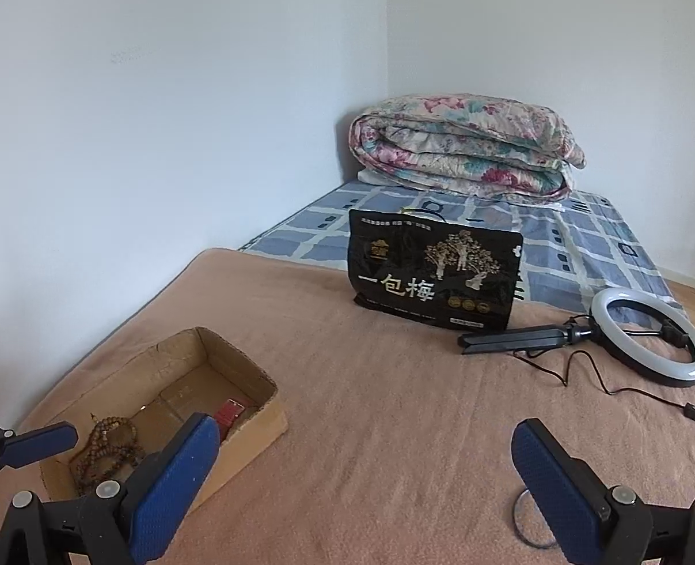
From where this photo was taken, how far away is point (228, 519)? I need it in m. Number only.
0.257
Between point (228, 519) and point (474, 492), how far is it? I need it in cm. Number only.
23.0
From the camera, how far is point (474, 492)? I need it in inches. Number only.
10.7
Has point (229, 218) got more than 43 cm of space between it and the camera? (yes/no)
yes
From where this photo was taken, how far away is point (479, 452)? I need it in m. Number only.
0.309
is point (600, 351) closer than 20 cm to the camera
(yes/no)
no
